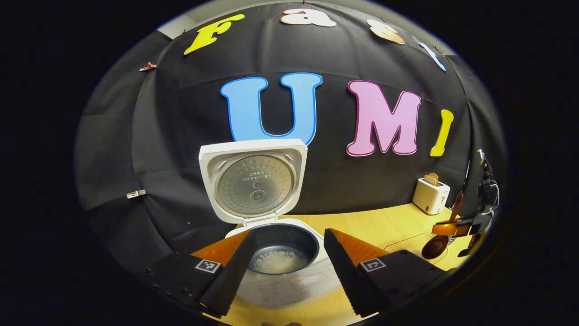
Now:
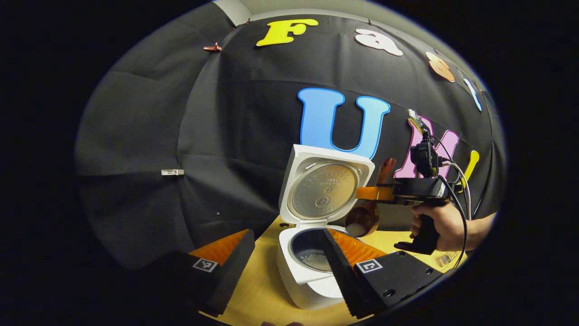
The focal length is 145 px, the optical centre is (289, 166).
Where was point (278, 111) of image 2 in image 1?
[207, 112]
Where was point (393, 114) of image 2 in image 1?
[328, 85]
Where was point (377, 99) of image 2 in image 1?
[304, 73]
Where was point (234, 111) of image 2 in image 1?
[173, 123]
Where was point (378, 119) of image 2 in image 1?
[310, 94]
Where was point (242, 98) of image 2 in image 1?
[176, 109]
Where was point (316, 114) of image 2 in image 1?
[241, 106]
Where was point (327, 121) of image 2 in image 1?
[254, 109]
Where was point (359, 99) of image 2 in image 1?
[283, 78]
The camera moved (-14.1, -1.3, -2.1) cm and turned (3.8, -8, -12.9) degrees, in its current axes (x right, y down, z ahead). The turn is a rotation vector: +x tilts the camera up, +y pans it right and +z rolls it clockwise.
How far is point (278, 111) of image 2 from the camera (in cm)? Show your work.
Match in image 1: (207, 112)
Lens distortion: too large to triangulate
Depth by eye: about 49.9 cm
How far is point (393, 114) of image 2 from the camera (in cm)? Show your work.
Match in image 1: (328, 85)
Lens distortion: too large to triangulate
Depth by eye: about 39.9 cm
